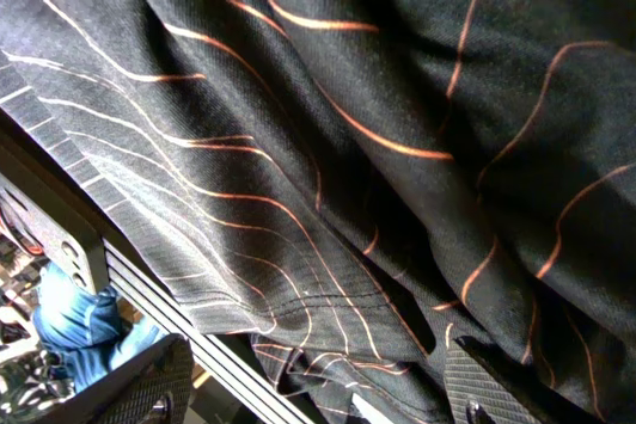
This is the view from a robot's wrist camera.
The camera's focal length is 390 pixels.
- Which way is the fabric at (395, 173), left or right of the gripper jaws?
A: right B: left
- A
- Need the vertical delta between the gripper's pointing axis and the fabric at (395, 173) in end-effector coordinates.
A: down 2 inches B: up 2 inches
- B
